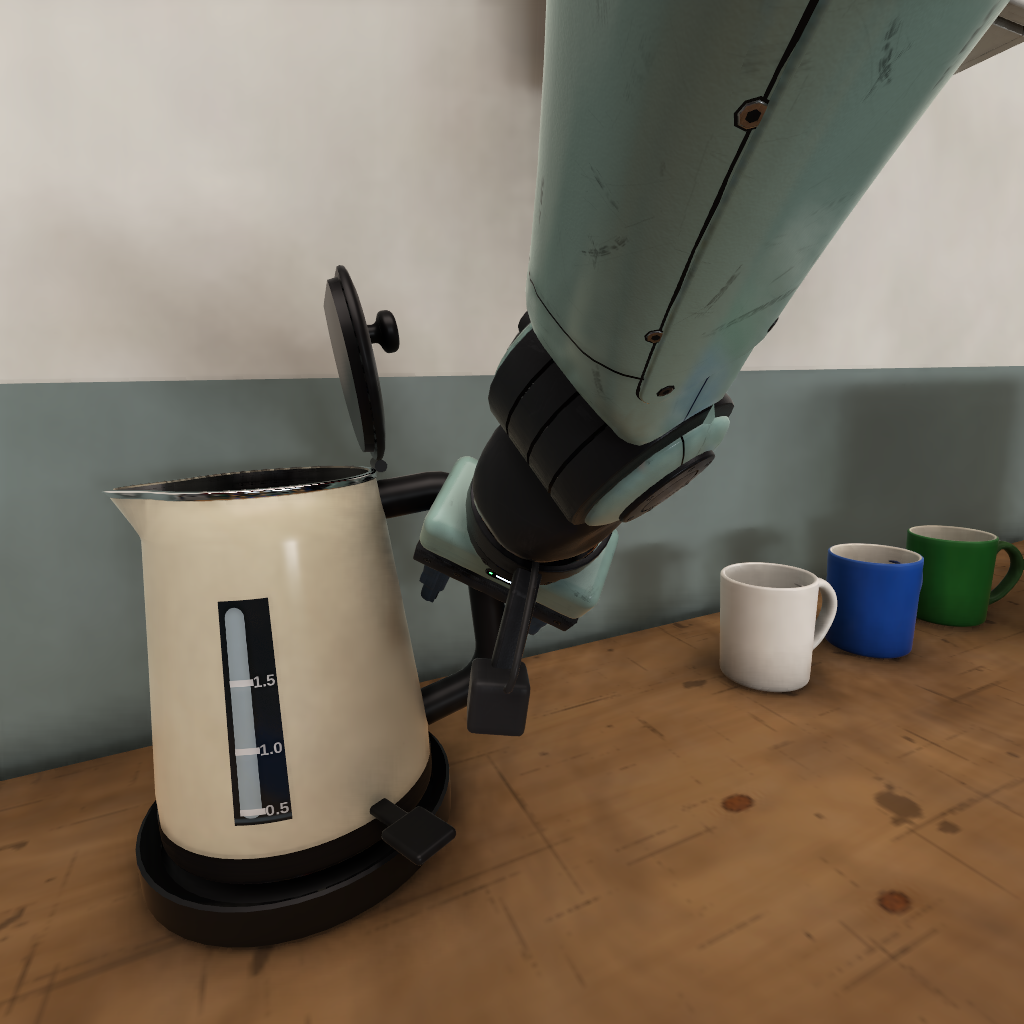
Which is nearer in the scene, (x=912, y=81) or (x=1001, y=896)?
(x=912, y=81)

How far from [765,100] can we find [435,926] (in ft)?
1.126

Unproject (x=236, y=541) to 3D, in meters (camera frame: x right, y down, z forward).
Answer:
(-0.130, 0.014, 0.270)

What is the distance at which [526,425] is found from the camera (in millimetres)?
185

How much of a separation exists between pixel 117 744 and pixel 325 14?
59.3 centimetres

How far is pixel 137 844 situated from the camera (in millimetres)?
317

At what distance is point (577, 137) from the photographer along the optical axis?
0.085 metres

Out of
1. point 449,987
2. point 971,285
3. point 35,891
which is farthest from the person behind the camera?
point 971,285

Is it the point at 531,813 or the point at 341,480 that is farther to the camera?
the point at 531,813

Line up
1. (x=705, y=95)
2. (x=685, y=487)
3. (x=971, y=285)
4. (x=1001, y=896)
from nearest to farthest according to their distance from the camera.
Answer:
1. (x=705, y=95)
2. (x=1001, y=896)
3. (x=685, y=487)
4. (x=971, y=285)

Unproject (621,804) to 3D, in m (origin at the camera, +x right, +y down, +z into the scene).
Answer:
(0.070, 0.187, 0.367)

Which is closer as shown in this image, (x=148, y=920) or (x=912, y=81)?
(x=912, y=81)

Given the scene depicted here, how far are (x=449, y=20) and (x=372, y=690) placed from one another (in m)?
0.531

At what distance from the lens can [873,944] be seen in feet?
0.881

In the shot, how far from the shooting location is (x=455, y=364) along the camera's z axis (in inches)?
20.61

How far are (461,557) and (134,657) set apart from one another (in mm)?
332

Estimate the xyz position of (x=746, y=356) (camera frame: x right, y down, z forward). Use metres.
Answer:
(0.060, -0.040, 0.147)

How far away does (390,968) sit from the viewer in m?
0.265

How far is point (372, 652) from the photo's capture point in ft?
1.006

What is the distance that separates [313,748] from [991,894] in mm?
352

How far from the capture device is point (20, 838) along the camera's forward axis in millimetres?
356

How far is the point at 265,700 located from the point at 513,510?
15.8cm

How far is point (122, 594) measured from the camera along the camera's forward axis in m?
0.443
